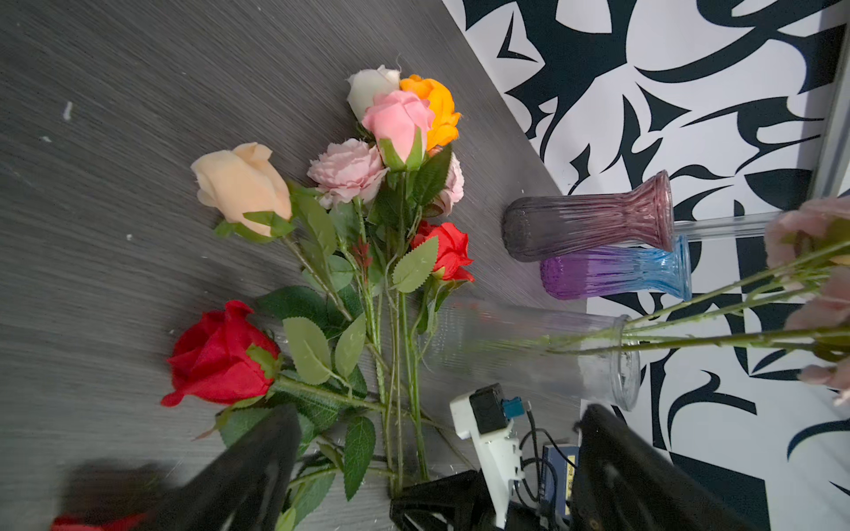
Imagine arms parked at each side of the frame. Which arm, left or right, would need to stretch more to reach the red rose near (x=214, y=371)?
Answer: right
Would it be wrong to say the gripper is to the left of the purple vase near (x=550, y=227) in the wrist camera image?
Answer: no
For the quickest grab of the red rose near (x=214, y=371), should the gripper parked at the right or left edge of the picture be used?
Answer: left
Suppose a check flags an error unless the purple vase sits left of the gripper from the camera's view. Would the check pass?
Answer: no
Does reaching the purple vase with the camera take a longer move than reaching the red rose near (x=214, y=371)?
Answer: yes
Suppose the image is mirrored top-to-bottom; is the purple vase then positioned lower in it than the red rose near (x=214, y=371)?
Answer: yes
